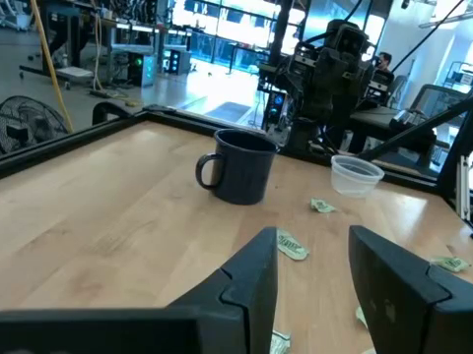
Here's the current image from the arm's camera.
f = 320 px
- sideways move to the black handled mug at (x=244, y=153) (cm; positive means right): -6.4
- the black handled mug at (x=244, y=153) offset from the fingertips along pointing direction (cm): 34.6
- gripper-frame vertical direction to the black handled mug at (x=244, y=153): down
